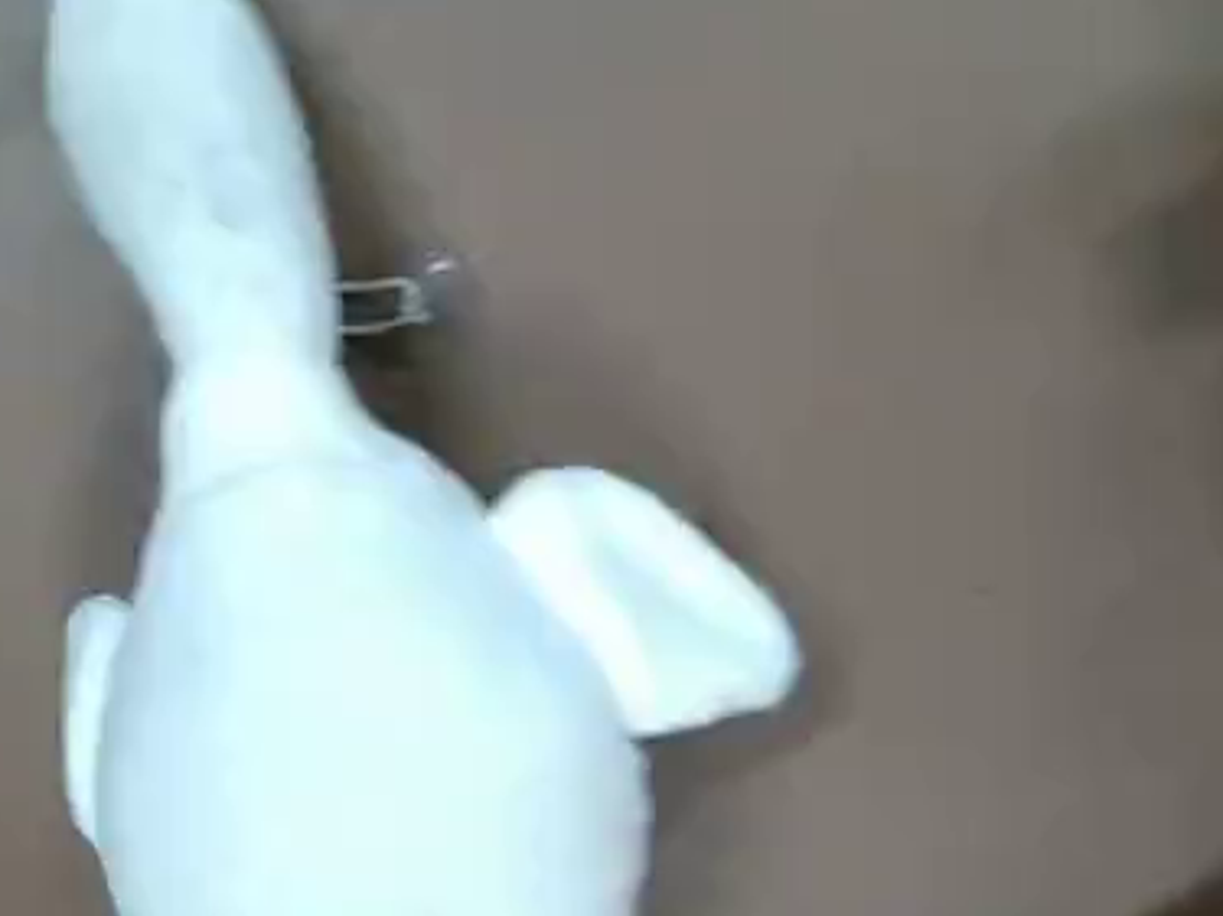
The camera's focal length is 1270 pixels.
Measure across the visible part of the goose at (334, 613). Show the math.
Real size ~ 13.4 cm
Opposite edges: (70, 635), (750, 581)
Size in pixels = sqrt((750 - 70)**2 + (635 - 581)**2) = 682 px
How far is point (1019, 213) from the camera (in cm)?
28.8
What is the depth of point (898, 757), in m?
0.303
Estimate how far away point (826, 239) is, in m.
0.289
